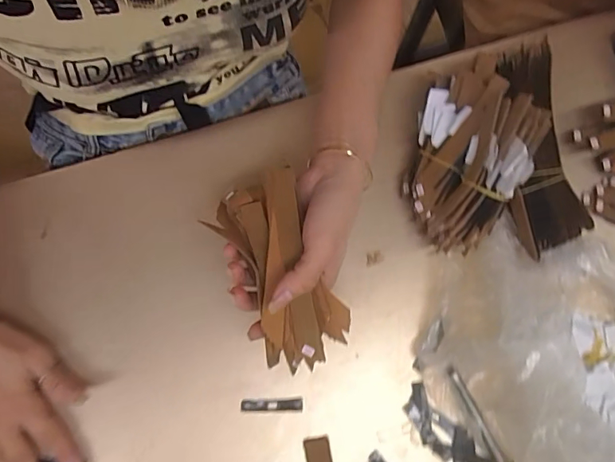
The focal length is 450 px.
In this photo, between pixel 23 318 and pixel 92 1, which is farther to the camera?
pixel 23 318

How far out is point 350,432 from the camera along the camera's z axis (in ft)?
1.29

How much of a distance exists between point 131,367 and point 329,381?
0.570ft

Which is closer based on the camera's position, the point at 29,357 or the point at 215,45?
the point at 215,45

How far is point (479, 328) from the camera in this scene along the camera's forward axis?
394 millimetres

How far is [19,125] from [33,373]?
0.79 meters

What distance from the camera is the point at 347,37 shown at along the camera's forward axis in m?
0.40

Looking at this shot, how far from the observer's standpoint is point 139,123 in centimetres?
44.8

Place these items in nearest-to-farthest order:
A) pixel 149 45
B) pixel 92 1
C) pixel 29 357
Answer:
pixel 92 1
pixel 149 45
pixel 29 357

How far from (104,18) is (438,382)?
0.37m

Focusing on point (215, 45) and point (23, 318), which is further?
point (23, 318)

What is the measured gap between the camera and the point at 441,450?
0.39m

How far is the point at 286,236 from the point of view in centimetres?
32.7

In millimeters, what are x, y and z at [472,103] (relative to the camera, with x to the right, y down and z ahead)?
(144, -111, 396)

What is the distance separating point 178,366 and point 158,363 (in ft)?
0.06

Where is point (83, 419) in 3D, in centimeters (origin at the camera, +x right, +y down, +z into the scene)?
(-19.0, 16.0, 38.5)

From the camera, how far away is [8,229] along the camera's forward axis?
1.369 ft

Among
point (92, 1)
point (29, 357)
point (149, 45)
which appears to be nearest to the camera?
point (92, 1)

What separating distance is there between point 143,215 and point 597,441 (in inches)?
16.36

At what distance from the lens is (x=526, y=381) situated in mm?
362

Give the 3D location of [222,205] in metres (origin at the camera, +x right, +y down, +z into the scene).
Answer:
(-0.069, -0.020, 0.370)

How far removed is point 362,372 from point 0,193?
1.207 ft

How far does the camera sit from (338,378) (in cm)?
40.1
